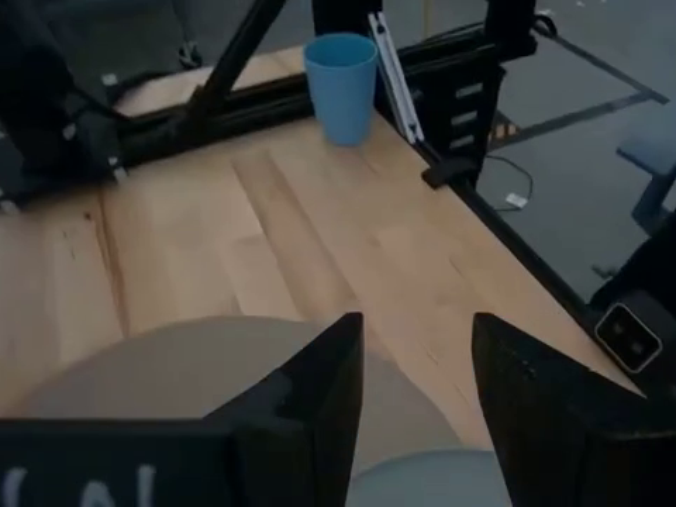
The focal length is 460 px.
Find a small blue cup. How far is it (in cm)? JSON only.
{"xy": [342, 54], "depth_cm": 49.7}
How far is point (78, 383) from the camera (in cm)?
33.8
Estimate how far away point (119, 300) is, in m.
0.389
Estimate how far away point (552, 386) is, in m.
0.069
